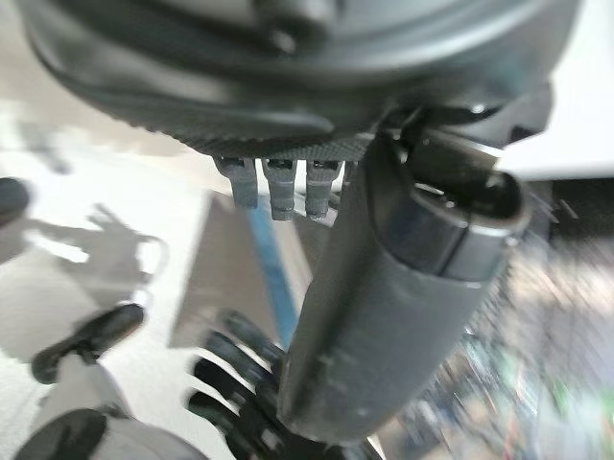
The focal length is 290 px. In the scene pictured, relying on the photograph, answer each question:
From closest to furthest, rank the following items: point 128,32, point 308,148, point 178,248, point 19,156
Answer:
point 128,32 → point 308,148 → point 19,156 → point 178,248

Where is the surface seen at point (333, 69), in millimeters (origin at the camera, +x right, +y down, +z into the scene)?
(2, -28, 47)

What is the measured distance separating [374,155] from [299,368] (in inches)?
2.92

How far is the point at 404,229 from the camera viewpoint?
2.16 inches

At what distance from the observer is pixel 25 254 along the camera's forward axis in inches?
22.11

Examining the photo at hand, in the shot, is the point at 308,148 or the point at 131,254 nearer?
the point at 308,148

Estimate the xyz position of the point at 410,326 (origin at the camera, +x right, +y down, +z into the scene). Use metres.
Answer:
(0.020, 0.019, 0.067)

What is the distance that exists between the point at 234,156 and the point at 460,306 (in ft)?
0.239

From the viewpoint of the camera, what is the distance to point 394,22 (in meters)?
0.043

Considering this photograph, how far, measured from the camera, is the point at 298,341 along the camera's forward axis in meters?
0.105

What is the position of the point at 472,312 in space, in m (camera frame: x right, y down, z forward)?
(0.034, 0.015, 0.066)

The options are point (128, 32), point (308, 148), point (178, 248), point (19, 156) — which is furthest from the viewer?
point (178, 248)

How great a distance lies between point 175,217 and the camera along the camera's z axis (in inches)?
29.19

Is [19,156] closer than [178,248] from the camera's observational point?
Yes

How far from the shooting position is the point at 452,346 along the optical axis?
0.243 ft

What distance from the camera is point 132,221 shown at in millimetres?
679

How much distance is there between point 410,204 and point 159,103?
0.050 m

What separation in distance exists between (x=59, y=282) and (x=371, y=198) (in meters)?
0.767

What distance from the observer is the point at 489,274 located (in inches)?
2.28

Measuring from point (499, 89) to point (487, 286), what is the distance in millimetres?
37

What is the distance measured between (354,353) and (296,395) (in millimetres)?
40

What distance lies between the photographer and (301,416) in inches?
4.27

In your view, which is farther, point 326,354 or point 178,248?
point 178,248
